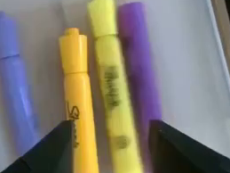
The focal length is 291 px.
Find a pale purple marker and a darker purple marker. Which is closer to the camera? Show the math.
Pale purple marker: pixel (9, 79), depth ≈ 17.5 cm
Darker purple marker: pixel (134, 53), depth ≈ 19.9 cm
Compare the depths: 17.5 < 19.9
Closer to the camera: pale purple marker
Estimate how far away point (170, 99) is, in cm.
21.7
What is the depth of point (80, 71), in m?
0.180
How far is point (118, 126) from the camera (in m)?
0.192
